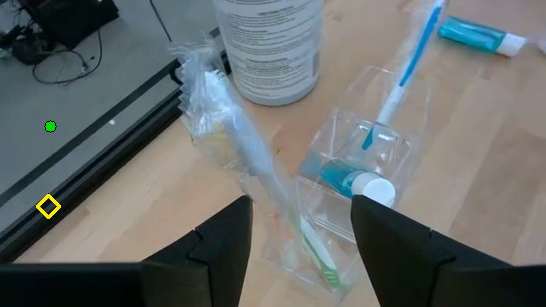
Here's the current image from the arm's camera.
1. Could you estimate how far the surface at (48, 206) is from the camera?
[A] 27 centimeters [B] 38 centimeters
A
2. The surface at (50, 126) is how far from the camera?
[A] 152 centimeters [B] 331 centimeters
A
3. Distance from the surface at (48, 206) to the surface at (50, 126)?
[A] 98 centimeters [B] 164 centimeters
B
